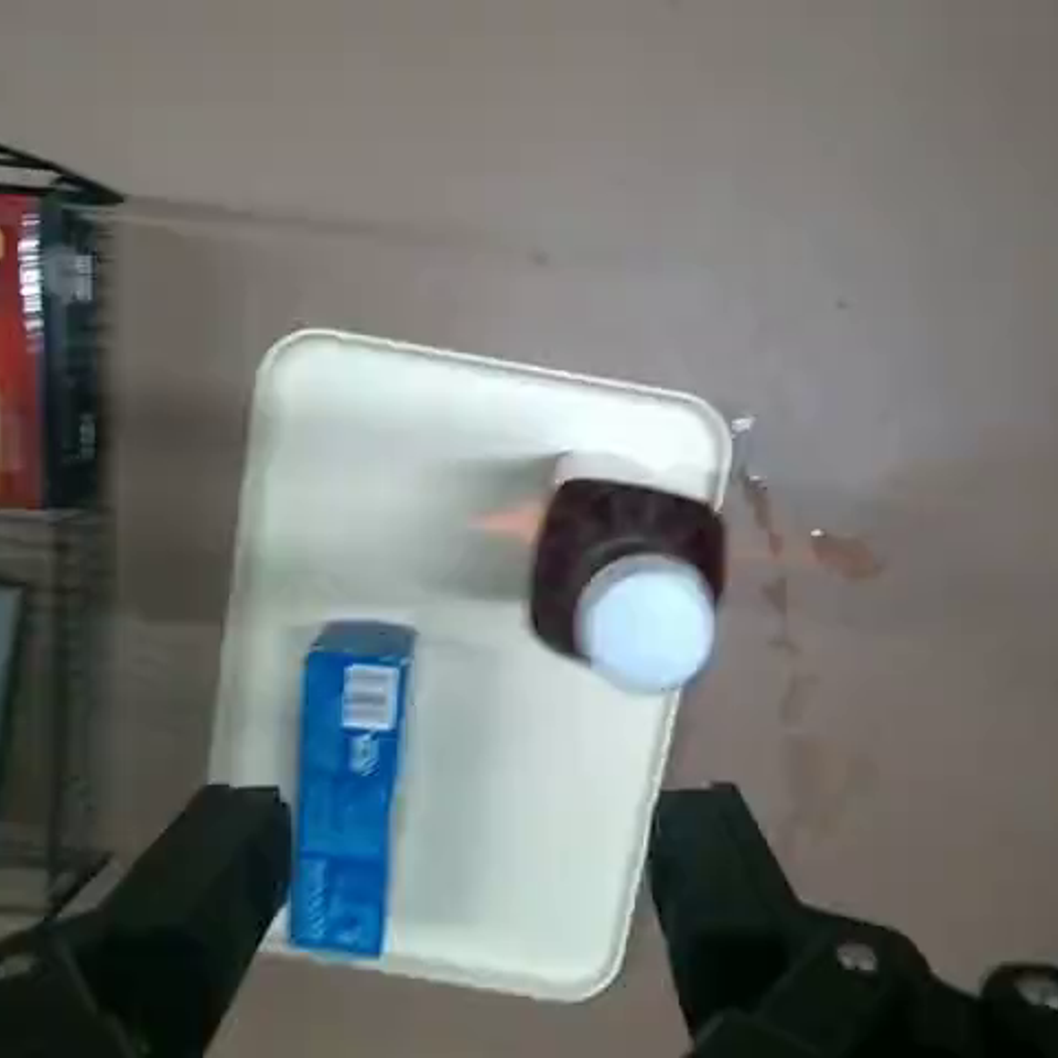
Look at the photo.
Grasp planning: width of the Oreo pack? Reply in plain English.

In reality, the Oreo pack is 5.3 centimeters wide.

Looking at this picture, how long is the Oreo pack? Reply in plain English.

The actual length of the Oreo pack is close to 18.4 centimeters.

